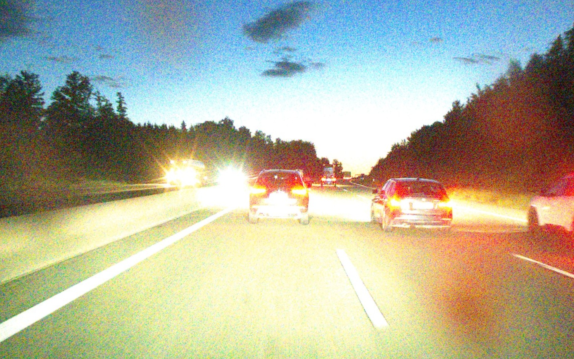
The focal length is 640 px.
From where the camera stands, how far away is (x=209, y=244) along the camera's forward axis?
1378cm

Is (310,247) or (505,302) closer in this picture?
(505,302)

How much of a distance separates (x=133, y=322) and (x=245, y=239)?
27.4ft

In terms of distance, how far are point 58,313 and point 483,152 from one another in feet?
211

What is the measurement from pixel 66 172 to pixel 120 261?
6972 centimetres

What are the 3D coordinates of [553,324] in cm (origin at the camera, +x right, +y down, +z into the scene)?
(280, 145, 673)

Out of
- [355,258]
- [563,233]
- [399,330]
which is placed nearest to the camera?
[399,330]

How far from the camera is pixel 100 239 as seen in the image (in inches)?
516

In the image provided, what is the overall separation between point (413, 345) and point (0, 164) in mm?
69376

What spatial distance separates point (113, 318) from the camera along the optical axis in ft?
22.4

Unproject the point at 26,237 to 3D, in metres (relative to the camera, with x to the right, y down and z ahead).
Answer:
(-3.97, 0.84, 9.91)

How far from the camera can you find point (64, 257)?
10947 mm

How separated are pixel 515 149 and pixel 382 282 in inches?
1975

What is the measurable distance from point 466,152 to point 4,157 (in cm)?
5145

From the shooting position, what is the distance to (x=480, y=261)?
37.9ft

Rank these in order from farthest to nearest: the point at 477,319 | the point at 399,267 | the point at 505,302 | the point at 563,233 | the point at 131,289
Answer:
the point at 563,233, the point at 399,267, the point at 131,289, the point at 505,302, the point at 477,319

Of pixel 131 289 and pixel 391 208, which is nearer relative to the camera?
pixel 131 289

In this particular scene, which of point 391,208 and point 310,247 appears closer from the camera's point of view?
point 310,247

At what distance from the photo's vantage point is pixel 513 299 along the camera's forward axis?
7964 millimetres

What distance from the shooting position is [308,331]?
20.6ft

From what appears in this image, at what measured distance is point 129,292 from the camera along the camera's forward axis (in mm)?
8232

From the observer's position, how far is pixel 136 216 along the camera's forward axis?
16.5m

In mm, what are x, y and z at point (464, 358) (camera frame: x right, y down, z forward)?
(1502, 1446, 5446)
